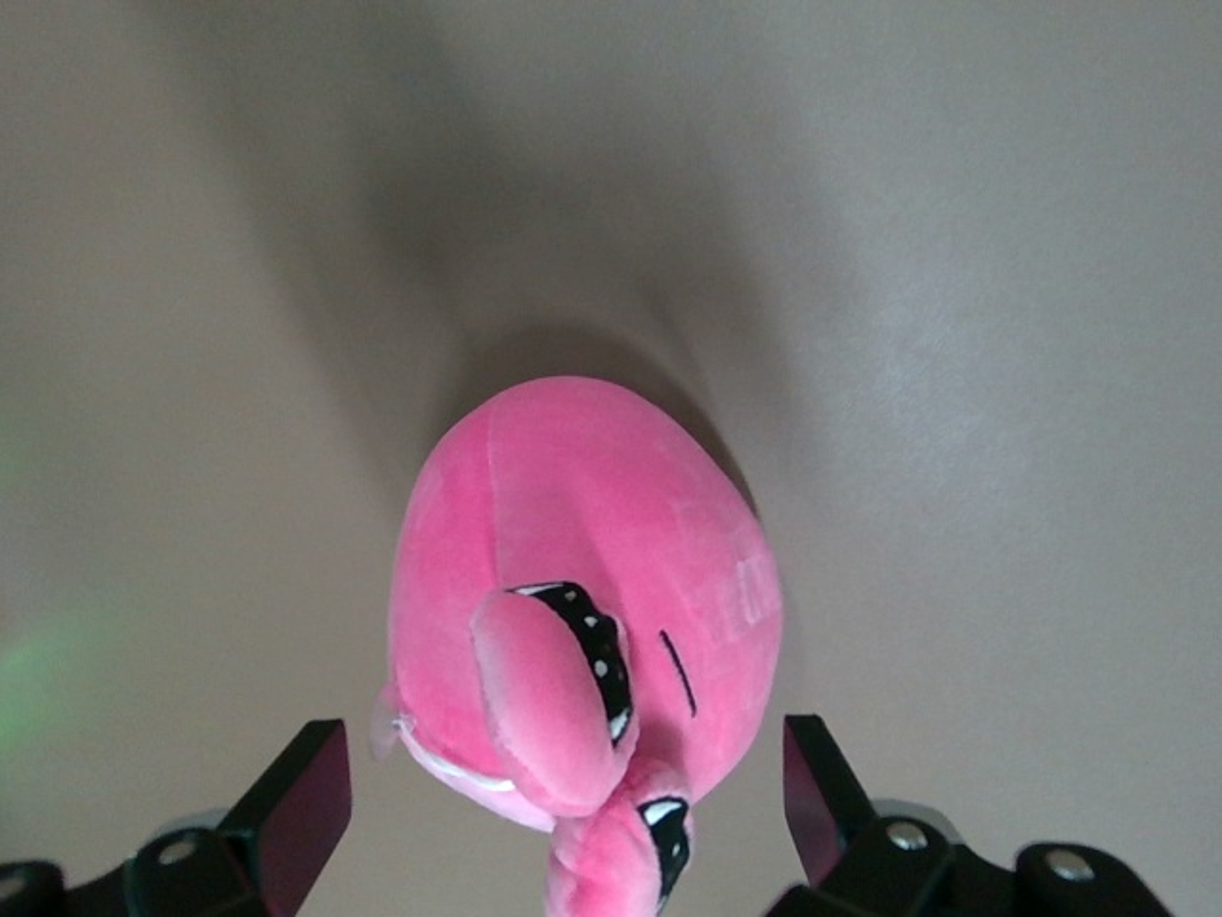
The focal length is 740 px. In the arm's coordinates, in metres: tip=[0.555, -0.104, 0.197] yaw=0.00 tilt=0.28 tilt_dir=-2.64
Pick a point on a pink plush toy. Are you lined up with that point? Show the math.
Pink plush toy: pixel (587, 593)
Where the gripper would land: (595, 675)
Offset right in the image ≈ -0.011 m
Offset up in the image ≈ 0.007 m
Image right, in the arm's axes = (cos(yaw), sin(yaw)) = (cos(0.00), sin(0.00)) = (1.000, 0.000)
Image up, in the arm's axes = (-sin(yaw), cos(yaw)) = (0.000, 1.000)
Move = offset right × image right + offset up × image up = -0.011 × (1.000, 0.000) + 0.007 × (0.000, 1.000) = (-0.011, 0.007) m
Target = tip + move = (0.555, -0.104) + (-0.011, 0.007) = (0.544, -0.097) m
Distance to move = √((-0.011)² + 0.007²) = 0.013 m
Lined up (within 0.02 m)? 0.013 < 0.02, so yes
